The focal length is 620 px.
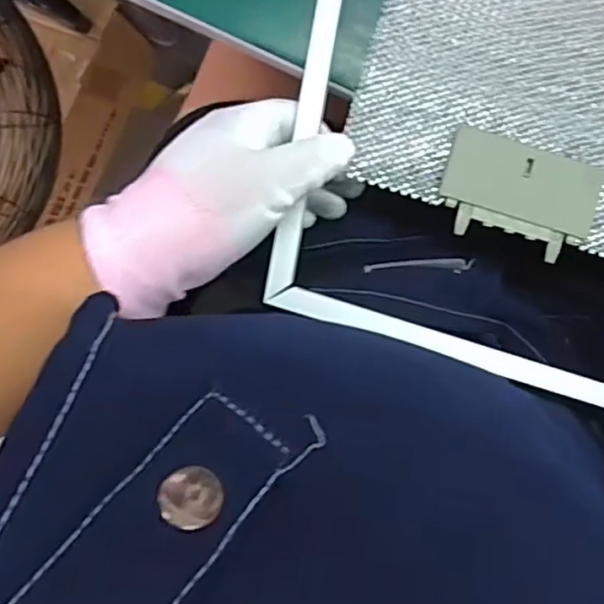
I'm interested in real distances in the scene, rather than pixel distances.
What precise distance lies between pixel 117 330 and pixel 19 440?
0.03 metres

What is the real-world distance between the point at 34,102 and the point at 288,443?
69.3 cm

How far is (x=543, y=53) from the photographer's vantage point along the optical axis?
0.31 meters

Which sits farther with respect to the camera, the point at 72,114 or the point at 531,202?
the point at 72,114

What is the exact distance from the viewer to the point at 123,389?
171 mm

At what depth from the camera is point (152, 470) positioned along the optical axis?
16.5 centimetres

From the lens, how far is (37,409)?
16.2 cm

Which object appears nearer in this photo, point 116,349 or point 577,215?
point 116,349

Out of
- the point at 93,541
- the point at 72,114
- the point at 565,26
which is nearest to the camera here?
the point at 93,541

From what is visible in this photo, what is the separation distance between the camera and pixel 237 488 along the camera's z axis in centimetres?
16.8

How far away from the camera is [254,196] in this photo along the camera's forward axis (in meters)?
0.29

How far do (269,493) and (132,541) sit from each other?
31 millimetres

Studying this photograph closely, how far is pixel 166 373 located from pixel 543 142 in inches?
9.45

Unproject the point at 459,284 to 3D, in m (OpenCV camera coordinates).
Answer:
(0.105, -0.012, 0.400)

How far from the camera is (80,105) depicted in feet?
2.97

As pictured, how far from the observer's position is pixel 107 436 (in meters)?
0.17

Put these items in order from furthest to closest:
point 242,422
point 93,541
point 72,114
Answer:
1. point 72,114
2. point 242,422
3. point 93,541

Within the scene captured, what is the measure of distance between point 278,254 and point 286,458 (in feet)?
0.55

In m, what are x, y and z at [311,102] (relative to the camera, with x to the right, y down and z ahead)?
(0.006, -0.105, 0.319)

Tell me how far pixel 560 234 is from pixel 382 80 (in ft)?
0.42

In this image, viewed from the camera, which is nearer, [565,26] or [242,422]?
[242,422]

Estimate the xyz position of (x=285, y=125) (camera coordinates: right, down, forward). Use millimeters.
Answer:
(-7, -92, 320)

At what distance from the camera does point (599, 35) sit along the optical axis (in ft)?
1.01
